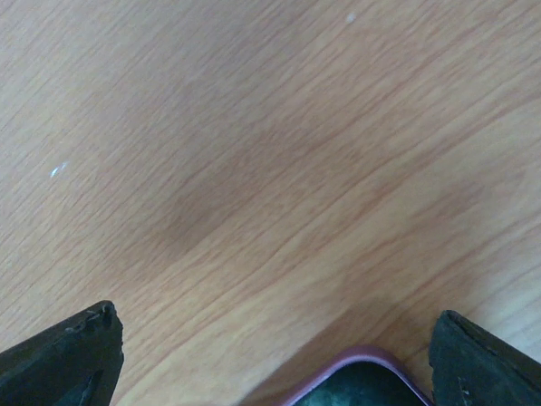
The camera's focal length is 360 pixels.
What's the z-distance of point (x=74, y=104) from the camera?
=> Approximately 12.6 centimetres.
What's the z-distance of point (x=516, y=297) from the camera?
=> Approximately 9.4 centimetres.
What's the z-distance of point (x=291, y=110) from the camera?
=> Approximately 10.6 centimetres.
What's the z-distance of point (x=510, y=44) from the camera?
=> Approximately 9.0 centimetres.
